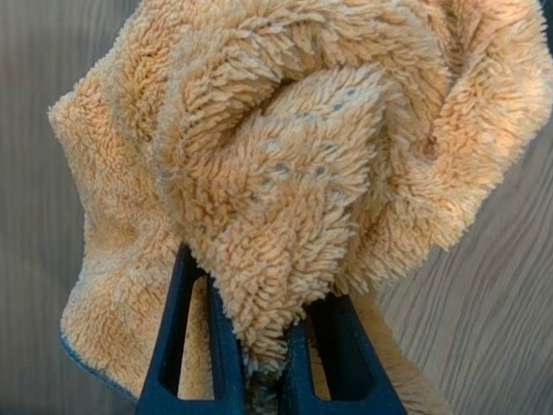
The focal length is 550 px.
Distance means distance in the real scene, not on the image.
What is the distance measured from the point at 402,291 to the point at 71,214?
0.245 metres

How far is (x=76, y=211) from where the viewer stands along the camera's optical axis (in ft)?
1.252

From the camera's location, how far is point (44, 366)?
43.7 centimetres

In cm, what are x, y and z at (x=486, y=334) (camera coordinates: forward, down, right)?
(41.4, 9.3, 15.0)

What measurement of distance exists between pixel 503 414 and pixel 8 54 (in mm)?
452

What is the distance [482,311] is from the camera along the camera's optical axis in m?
0.406

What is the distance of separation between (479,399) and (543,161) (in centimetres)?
19.1

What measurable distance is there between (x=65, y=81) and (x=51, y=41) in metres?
0.026

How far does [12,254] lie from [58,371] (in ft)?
0.372

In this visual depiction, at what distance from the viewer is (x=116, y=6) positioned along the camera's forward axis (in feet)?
1.087

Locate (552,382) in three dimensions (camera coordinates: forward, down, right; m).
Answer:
(0.429, 0.132, 0.205)

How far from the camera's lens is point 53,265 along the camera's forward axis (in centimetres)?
39.9

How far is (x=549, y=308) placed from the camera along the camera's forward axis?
0.405 meters

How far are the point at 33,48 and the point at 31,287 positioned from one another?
18.3 cm

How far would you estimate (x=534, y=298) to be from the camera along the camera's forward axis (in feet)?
1.321

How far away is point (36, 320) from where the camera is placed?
419 mm

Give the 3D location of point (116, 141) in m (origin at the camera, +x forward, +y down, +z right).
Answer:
(0.124, -0.016, -0.038)

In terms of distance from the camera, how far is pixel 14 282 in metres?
0.407
